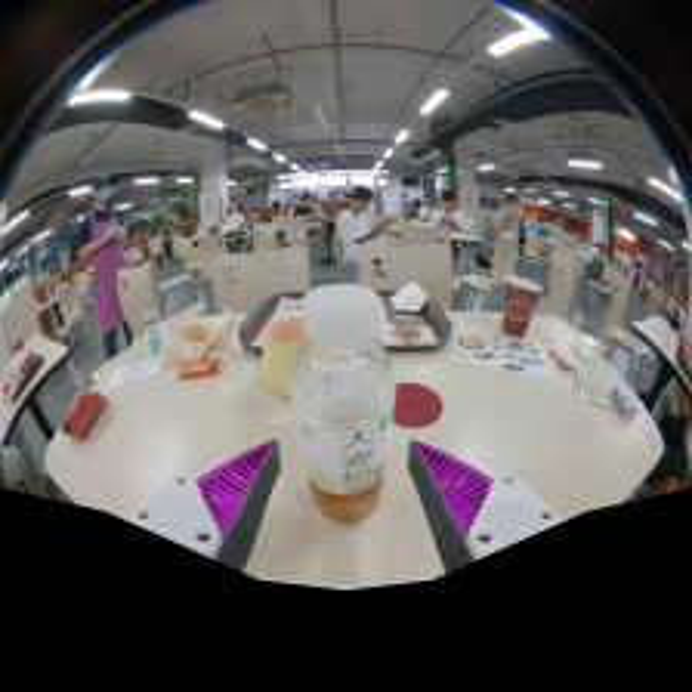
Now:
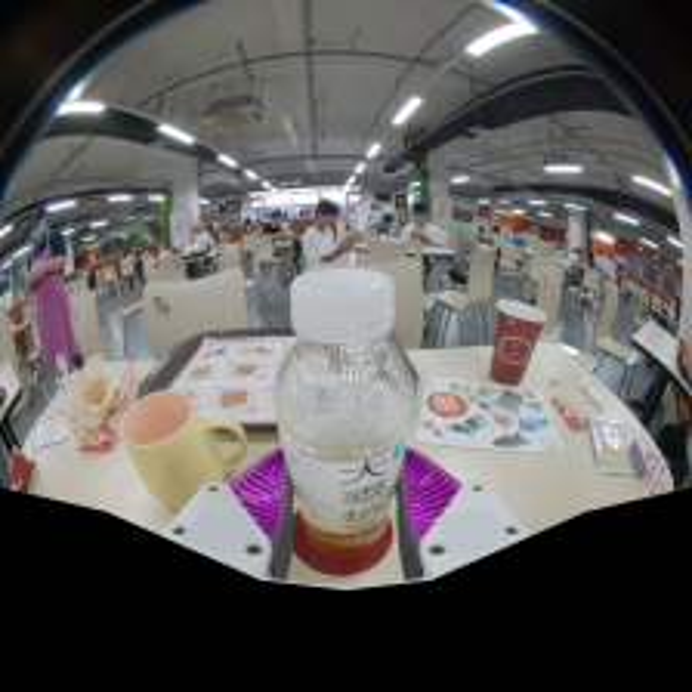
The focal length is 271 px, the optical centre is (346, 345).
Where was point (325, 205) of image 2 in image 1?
[360, 190]
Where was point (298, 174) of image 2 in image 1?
[326, 157]
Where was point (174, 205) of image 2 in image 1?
[203, 187]
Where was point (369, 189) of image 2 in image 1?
[396, 174]
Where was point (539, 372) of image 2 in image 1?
[541, 332]
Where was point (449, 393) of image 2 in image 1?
[472, 337]
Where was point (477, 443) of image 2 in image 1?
[490, 365]
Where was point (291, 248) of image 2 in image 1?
[322, 229]
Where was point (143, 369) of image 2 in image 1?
[228, 320]
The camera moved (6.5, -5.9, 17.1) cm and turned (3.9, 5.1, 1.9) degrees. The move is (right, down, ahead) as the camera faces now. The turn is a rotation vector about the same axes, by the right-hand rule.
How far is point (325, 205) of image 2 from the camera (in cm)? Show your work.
In image 1: (360, 190)
Lens distortion: too large to triangulate
Depth by eye ~ 218.9 cm
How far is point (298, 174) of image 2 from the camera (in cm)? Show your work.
In image 1: (326, 157)
Lens distortion: too large to triangulate
Depth by eye ~ 670.2 cm
